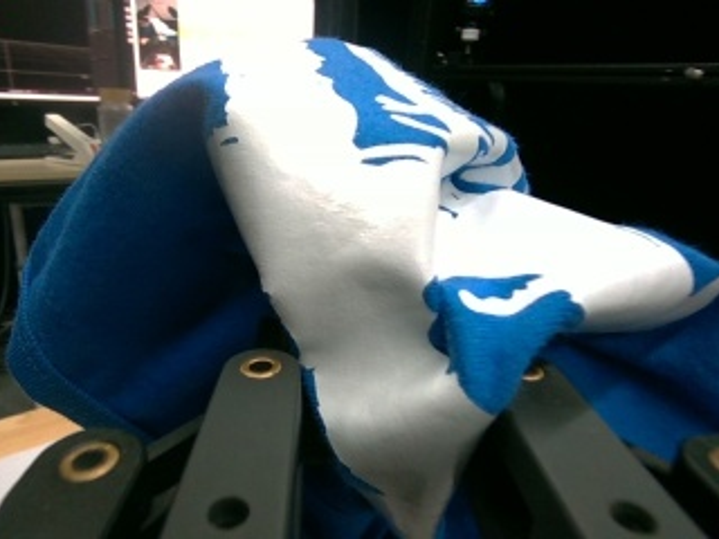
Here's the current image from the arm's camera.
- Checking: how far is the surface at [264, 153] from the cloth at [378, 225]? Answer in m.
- ~0.021 m
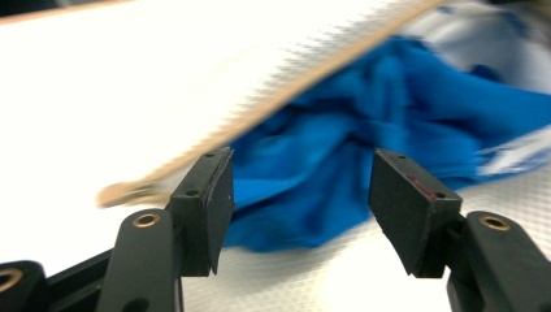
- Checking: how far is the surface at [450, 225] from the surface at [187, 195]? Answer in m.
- ~0.066 m
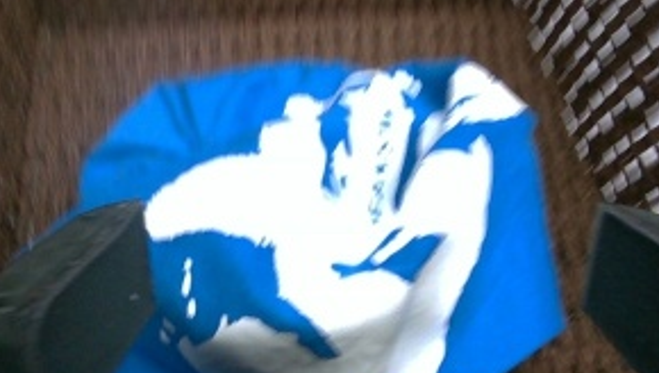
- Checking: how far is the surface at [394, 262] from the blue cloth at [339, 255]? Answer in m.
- ~0.013 m
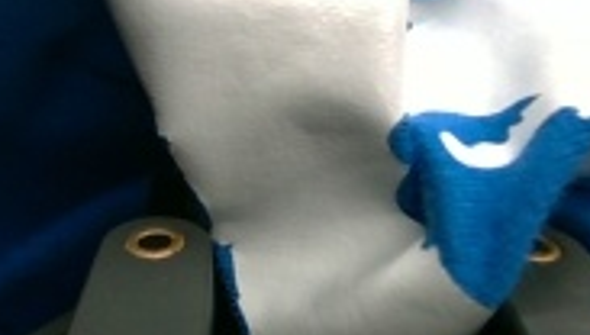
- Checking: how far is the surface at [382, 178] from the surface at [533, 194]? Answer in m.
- ~0.014 m
